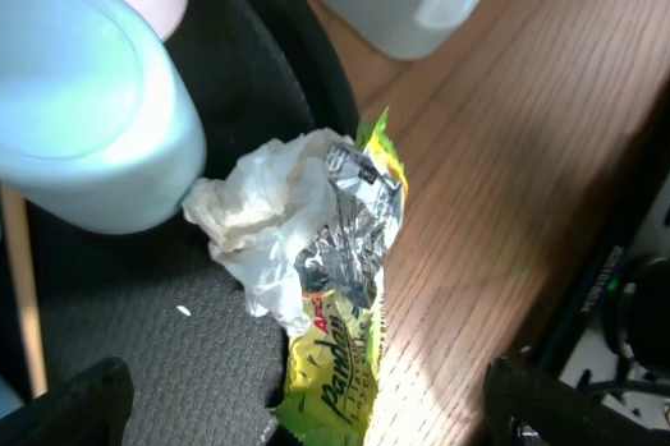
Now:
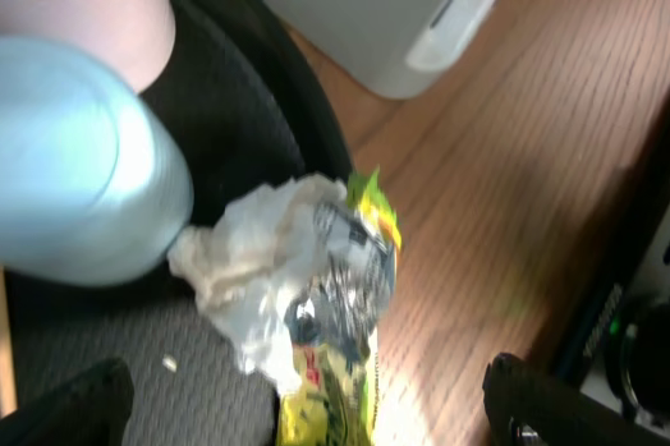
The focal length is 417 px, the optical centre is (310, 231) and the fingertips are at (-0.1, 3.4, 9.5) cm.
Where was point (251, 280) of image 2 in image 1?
[262, 229]
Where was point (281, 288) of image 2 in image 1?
[291, 235]
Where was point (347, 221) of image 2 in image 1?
[357, 161]
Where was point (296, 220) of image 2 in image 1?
[305, 171]
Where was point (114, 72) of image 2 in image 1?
[139, 14]
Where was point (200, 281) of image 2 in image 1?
[214, 228]
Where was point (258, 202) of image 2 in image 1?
[270, 153]
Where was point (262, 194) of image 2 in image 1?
[273, 147]
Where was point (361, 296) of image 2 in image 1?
[368, 239]
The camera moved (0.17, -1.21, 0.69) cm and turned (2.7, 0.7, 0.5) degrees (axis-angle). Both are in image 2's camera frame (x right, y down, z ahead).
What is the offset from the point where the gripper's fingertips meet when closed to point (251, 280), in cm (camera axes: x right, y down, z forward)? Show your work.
Same point in image 1: (262, 229)
Lens distortion: small
Corrected for the turn = (262, 229) rotated by (-2.7, -0.7, -0.5) degrees = (257, 249)
Shift in y = 249 - 280 = -31 px
Pixels from centre = 249 - 231 = 18 px
Depth = (focal length * move down - pixels from centre * move ahead) / shift = (417 * (-1.21) - 18 * 0.69) / (-31) = (-504.57 - 12.42) / (-31) = -516.99 / (-31) = 16.7 cm
Right of the camera = (x - centre x) * depth / focal length = (251 - 310) * 16.7 / 417 = -2.4 cm
Down from the camera = (y - centre y) * depth / focal length = (280 - 231) * 16.7 / 417 = 2.0 cm
Offset = (right, down, depth) - fingertips = (-2.4, 2.0, 16.7) - (-0.1, 3.4, 9.5) = (-2.3, -1.4, 7.2) cm
Is that point where the fingertips would close? no
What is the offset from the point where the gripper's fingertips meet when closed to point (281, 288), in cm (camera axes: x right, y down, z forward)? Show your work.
Same point in image 1: (291, 235)
Lens distortion: small
Corrected for the turn = (291, 235) rotated by (-2.7, -0.7, -0.5) degrees = (286, 255)
Shift in y = 255 - 288 = -33 px
Pixels from centre = 255 - 231 = 24 px
Depth = (focal length * move down - pixels from centre * move ahead) / shift = (417 * (-1.21) - 24 * 0.69) / (-33) = (-504.57 - 16.56) / (-33) = -521.13 / (-33) = 15.8 cm
Right of the camera = (x - centre x) * depth / focal length = (281 - 310) * 15.8 / 417 = -1.1 cm
Down from the camera = (y - centre y) * depth / focal length = (288 - 231) * 15.8 / 417 = 2.2 cm
Offset = (right, down, depth) - fingertips = (-1.1, 2.2, 15.8) - (-0.1, 3.4, 9.5) = (-1.0, -1.2, 6.3) cm
Is that point where the fingertips would close? no
